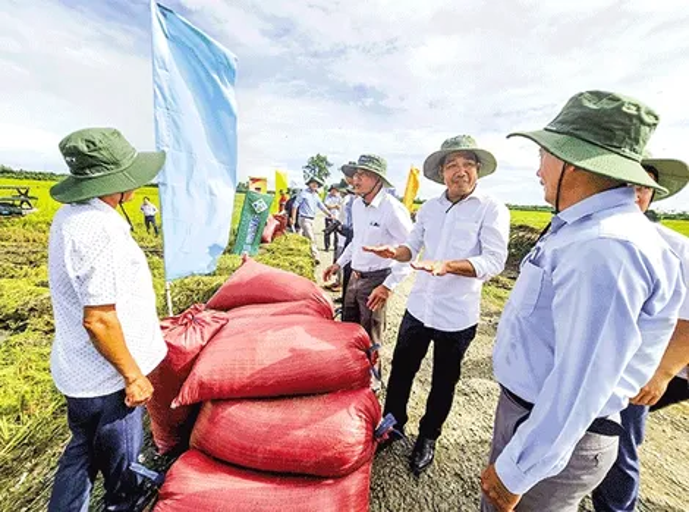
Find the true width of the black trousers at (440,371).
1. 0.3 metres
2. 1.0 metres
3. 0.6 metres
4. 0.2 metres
1. 0.3 metres
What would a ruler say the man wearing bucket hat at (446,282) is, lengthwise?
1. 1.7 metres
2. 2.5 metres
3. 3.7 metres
1. 1.7 metres
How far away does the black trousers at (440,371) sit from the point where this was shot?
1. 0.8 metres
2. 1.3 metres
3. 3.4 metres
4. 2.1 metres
4. 2.1 metres
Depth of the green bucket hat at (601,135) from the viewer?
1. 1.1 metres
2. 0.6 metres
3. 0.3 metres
1. 1.1 metres
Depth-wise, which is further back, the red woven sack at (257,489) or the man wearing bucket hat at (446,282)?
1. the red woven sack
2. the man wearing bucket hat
2. the man wearing bucket hat
